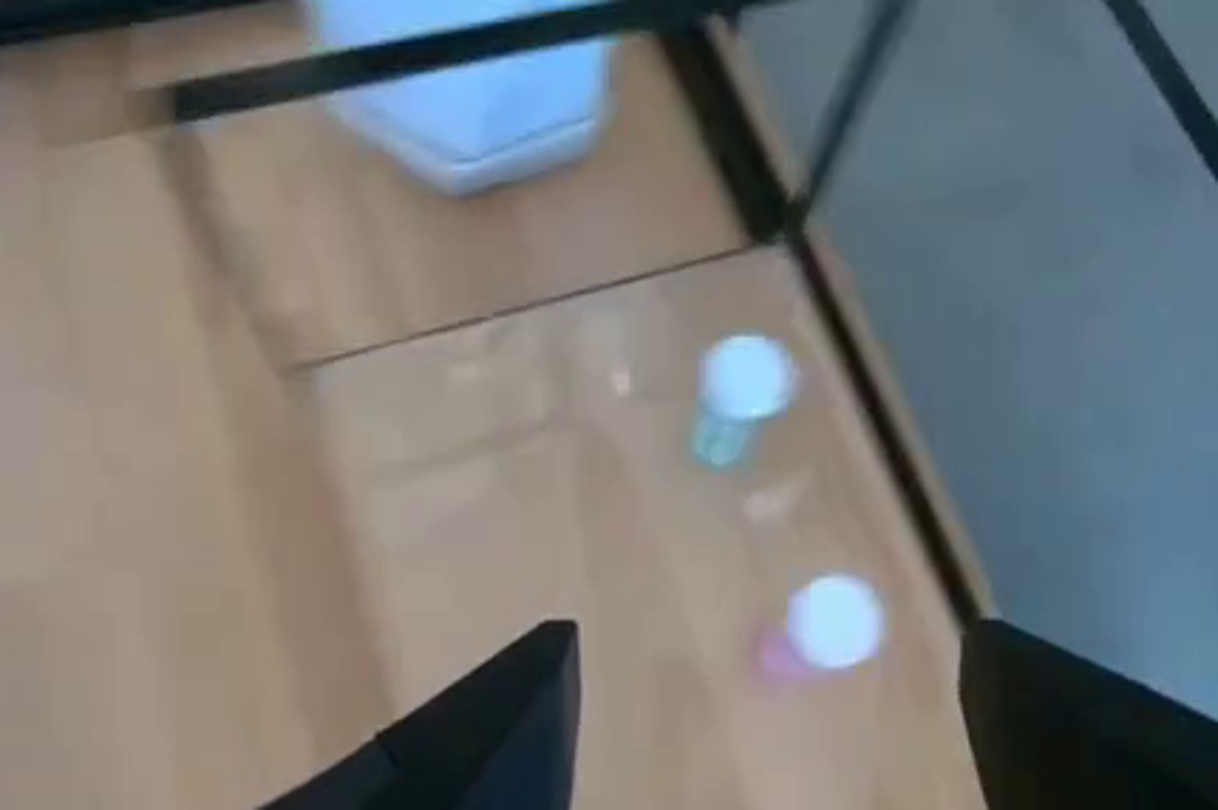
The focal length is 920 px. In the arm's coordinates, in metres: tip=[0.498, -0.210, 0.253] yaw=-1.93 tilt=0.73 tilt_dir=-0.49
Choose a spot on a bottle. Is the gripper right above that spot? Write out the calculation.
Bottle: pixel (746, 369)
Where the gripper would land: (626, 776)
Error right in the picture ≈ 0.030 m
Error up in the picture ≈ 0.119 m
Picture right, in the arm's axes = (cos(yaw), sin(yaw)) = (cos(-1.93), sin(-1.93)) = (-0.352, -0.936)
Picture up, in the arm's axes = (-sin(yaw), cos(yaw)) = (0.936, -0.352)
Move = error right × picture right + error up × picture up = 0.030 × (-0.352, -0.936) + 0.119 × (0.936, -0.352) = (0.101, -0.070) m
New position = tip + move = (0.498, -0.210) + (0.101, -0.070) = (0.599, -0.280) m
Length of the move = √(0.101² + (-0.070)²) = 0.123 m
Lined up (within 0.02 m)? 0.123 ≥ 0.02, so no
